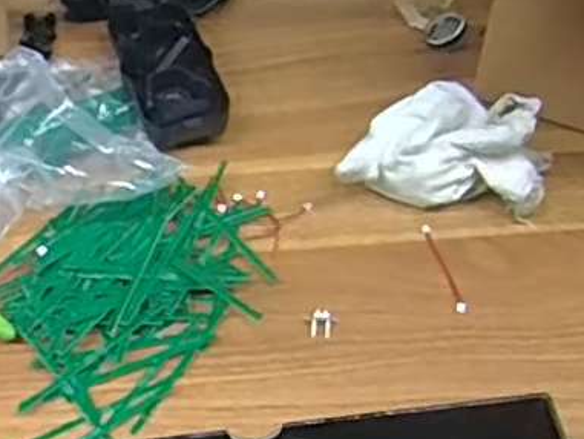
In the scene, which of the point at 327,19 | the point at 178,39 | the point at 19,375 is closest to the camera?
the point at 19,375

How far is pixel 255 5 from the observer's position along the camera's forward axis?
63.2 cm

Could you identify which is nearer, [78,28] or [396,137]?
[396,137]

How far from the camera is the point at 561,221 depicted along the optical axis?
51.7cm

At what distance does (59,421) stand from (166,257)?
101 millimetres

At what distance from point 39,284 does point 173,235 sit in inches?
2.92

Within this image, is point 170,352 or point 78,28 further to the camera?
point 78,28

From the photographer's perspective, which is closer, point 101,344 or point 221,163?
point 101,344

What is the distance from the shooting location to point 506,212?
516 millimetres

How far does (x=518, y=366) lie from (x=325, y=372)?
0.094 meters

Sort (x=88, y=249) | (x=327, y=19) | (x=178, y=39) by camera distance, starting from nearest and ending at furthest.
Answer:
(x=88, y=249)
(x=178, y=39)
(x=327, y=19)

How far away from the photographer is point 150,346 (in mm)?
450

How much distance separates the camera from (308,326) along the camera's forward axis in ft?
1.523

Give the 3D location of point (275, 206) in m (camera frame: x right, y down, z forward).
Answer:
(-0.009, -0.007, 0.515)

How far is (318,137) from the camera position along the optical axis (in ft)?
1.799

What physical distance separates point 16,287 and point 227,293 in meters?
0.107

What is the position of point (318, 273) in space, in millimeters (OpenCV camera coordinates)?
(14, 29, 488)

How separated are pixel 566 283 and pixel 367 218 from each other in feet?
0.359

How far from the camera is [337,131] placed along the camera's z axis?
21.78 inches

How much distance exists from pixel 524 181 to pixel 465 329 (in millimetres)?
89

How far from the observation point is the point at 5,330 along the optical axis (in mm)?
450

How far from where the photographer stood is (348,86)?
583 mm

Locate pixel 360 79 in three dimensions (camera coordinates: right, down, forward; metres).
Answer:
(0.043, -0.087, 0.588)
